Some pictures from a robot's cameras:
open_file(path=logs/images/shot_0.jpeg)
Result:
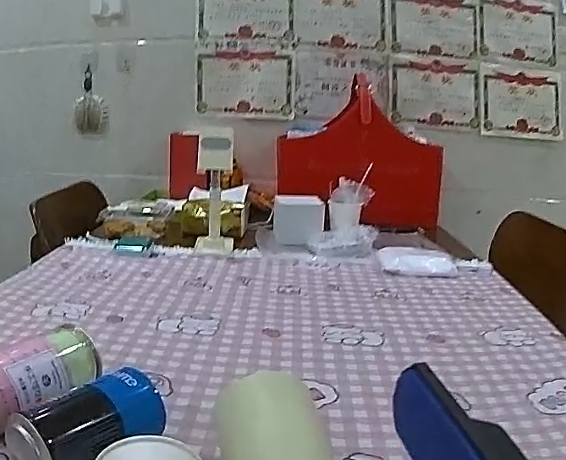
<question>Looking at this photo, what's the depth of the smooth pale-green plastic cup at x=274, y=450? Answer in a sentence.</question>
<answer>Along the camera's viewing axis, the smooth pale-green plastic cup at x=274, y=450 is 12.0 inches out.</answer>
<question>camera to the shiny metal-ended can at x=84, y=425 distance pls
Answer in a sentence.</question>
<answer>The camera depth at the shiny metal-ended can at x=84, y=425 is 12.6 inches.</answer>
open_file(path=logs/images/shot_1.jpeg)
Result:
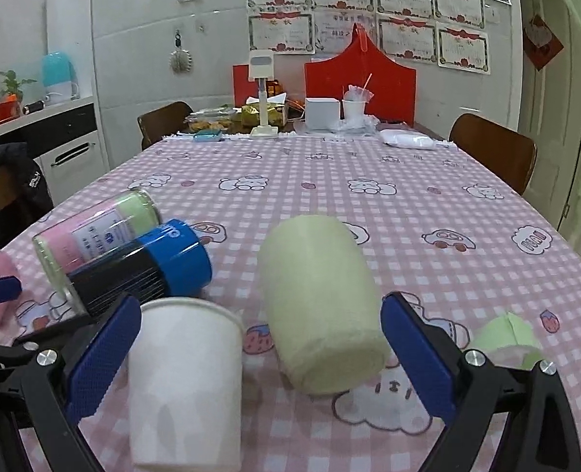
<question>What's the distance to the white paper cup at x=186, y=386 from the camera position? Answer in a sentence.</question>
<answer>The white paper cup at x=186, y=386 is at a depth of 4.8 inches.</answer>
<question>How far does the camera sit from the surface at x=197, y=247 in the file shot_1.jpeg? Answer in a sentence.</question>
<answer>The z-distance from the camera to the surface at x=197, y=247 in the file shot_1.jpeg is 8.9 inches.</answer>
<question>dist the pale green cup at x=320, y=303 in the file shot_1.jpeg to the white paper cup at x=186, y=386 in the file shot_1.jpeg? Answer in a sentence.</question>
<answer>The pale green cup at x=320, y=303 in the file shot_1.jpeg and the white paper cup at x=186, y=386 in the file shot_1.jpeg sit about 3.1 inches from each other.</answer>
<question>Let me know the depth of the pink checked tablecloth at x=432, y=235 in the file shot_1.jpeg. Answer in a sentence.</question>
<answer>The pink checked tablecloth at x=432, y=235 in the file shot_1.jpeg appears at a camera distance of 13.4 inches.</answer>
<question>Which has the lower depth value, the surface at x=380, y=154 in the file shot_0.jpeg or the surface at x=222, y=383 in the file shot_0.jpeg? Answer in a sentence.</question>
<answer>Weighing the surface at x=380, y=154 in the file shot_0.jpeg against the surface at x=222, y=383 in the file shot_0.jpeg for camera distance, the nearer is the surface at x=222, y=383 in the file shot_0.jpeg.</answer>
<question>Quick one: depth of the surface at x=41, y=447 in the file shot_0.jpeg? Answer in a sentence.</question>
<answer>The z-distance from the camera to the surface at x=41, y=447 in the file shot_0.jpeg is 11.6 inches.</answer>
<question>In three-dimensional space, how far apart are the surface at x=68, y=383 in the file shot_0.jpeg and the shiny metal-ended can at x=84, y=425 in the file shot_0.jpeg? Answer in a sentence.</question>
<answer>Measured in 3D, the distance from the surface at x=68, y=383 in the file shot_0.jpeg to the shiny metal-ended can at x=84, y=425 in the file shot_0.jpeg is 3.9 inches.</answer>
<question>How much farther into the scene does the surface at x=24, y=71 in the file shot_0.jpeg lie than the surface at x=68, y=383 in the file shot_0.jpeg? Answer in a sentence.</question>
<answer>Compared with the surface at x=68, y=383 in the file shot_0.jpeg, the surface at x=24, y=71 in the file shot_0.jpeg is farther from the lens by 38.9 inches.</answer>
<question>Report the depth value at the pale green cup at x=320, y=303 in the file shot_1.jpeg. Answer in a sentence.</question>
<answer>The depth of the pale green cup at x=320, y=303 in the file shot_1.jpeg is 6.2 inches.</answer>
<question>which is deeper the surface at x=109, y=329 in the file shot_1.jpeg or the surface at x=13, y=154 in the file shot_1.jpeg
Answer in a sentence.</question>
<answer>When the surface at x=109, y=329 in the file shot_1.jpeg and the surface at x=13, y=154 in the file shot_1.jpeg are compared by camera distance, the farther is the surface at x=13, y=154 in the file shot_1.jpeg.</answer>
